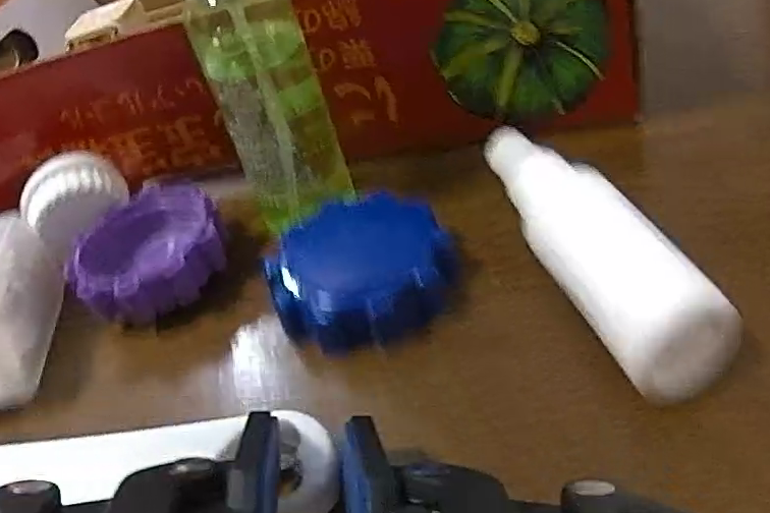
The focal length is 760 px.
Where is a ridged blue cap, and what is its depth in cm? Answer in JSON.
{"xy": [370, 267], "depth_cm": 20.4}
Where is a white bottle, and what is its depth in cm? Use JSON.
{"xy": [653, 308], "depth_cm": 15.1}
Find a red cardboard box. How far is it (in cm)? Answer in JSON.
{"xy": [517, 27], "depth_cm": 22.8}
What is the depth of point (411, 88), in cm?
25.0
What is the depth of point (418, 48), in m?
0.240
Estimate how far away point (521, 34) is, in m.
0.229
